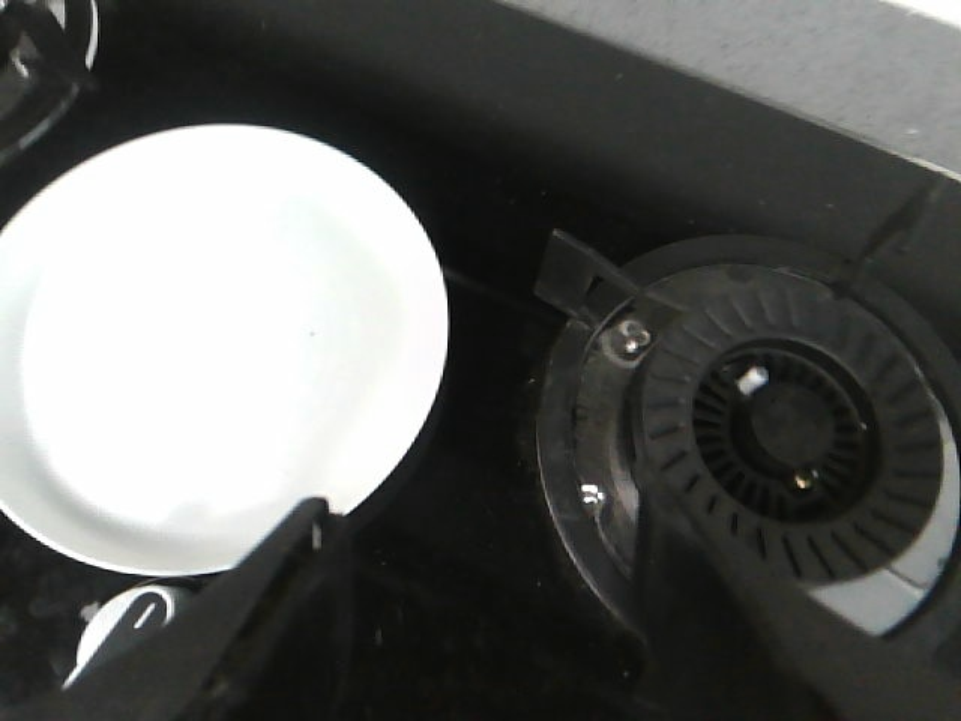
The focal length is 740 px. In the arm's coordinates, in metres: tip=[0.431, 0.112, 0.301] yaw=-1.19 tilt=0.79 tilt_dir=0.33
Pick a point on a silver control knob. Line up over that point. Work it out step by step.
Silver control knob: at (129, 624)
Spot straight below the gripper: (472, 624)
Error right in the picture: about -0.104 m
Error up in the picture: about -0.002 m
Picture right, in the arm's axes = (cos(yaw), sin(yaw)) = (cos(-1.19), sin(-1.19)) = (0.372, -0.928)
Picture up, in the arm's axes = (-sin(yaw), cos(yaw)) = (0.928, 0.372)
Move = error right * picture right + error up * picture up = -0.104 * (0.372, -0.928) + (-0.002) * (0.928, 0.372) = (-0.041, 0.096) m
New position = tip + move = (0.431, 0.112) + (-0.041, 0.096) = (0.390, 0.208) m
Distance to move = sqrt((-0.041)^2 + 0.096^2) = 0.104 m
Lined up to begin with (within 0.02 m)? 0.104 >= 0.02, so no
